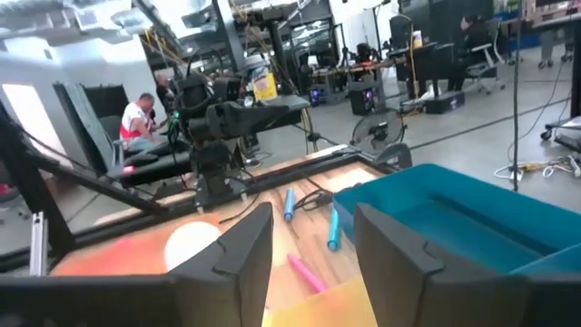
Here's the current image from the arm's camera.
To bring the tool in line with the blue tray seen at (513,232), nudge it right.
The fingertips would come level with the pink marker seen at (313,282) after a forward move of 8.1 in.
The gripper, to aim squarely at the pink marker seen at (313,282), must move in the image down.
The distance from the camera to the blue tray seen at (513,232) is 14.4 in.
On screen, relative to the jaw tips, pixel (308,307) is lower.
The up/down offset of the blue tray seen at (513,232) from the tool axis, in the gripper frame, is 6.0 in down.
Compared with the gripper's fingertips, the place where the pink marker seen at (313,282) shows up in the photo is lower.
